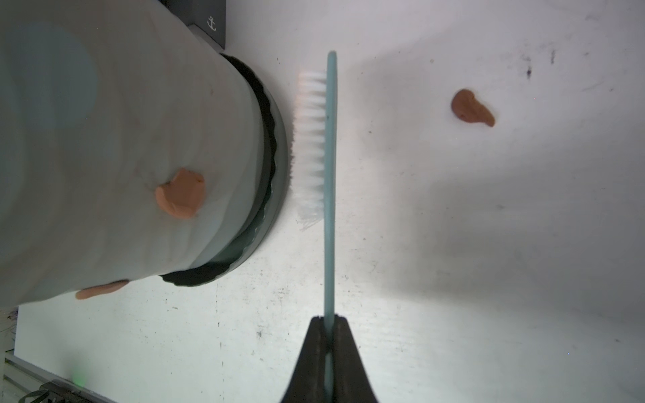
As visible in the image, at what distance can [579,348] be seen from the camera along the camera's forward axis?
12.5cm

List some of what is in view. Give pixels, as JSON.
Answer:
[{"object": "black saucer", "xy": [277, 149]}, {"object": "brush", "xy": [329, 175]}]

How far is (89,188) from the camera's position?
107mm

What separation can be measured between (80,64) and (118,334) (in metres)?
0.34

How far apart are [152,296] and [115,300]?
0.08 m

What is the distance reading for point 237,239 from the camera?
20.8cm

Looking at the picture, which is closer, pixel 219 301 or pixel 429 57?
pixel 429 57

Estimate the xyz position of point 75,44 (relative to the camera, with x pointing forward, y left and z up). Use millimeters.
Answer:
(98, 108, 63)

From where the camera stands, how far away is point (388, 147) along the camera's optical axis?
0.17 metres

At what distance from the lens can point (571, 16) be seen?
0.454 feet

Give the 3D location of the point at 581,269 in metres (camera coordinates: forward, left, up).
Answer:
(0.127, -0.146, -0.036)

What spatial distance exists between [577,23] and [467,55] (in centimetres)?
5.8

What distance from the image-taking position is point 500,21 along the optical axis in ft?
0.50

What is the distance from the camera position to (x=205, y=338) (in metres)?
0.23

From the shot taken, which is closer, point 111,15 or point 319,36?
point 111,15

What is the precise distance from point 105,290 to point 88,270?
0.04m

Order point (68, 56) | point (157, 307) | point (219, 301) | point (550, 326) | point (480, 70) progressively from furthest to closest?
point (157, 307)
point (219, 301)
point (480, 70)
point (550, 326)
point (68, 56)

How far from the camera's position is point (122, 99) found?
113 mm
